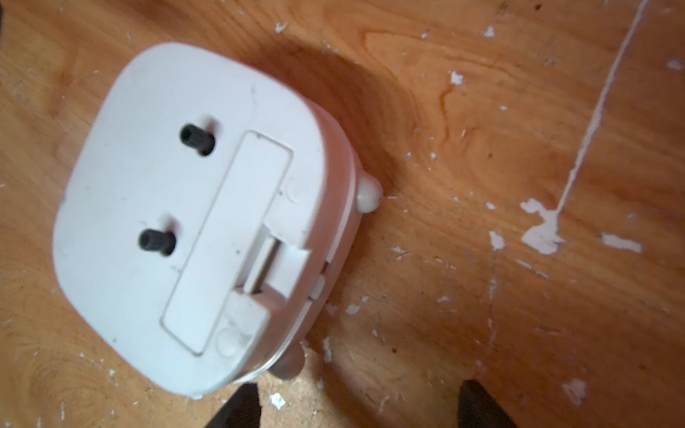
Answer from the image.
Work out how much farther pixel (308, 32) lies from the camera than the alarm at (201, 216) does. 4.2 cm
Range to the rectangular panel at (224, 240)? 8.7 cm
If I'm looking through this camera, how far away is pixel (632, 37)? 9.4 cm
